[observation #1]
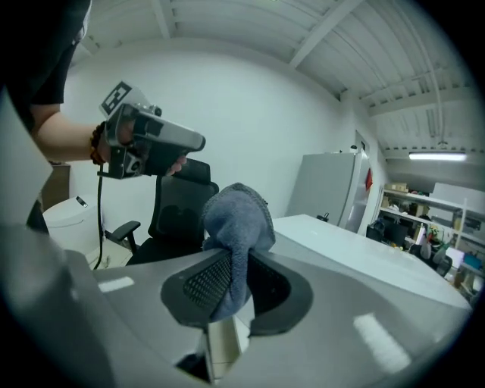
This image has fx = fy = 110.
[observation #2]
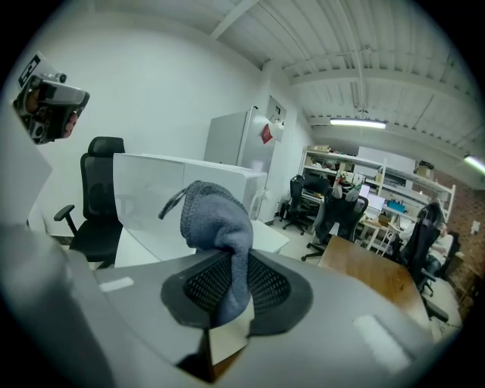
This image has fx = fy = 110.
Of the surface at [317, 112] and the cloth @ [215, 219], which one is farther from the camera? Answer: the surface at [317, 112]
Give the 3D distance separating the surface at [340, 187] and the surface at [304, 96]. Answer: about 230.0 centimeters
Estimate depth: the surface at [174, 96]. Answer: about 85.6 centimeters
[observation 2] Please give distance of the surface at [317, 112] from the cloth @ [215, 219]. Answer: about 364.0 centimeters
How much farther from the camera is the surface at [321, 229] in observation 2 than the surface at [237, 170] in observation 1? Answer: 20.3 centimeters
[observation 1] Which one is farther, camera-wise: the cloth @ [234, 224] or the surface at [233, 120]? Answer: the surface at [233, 120]
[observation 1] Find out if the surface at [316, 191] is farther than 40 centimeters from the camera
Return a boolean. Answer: true
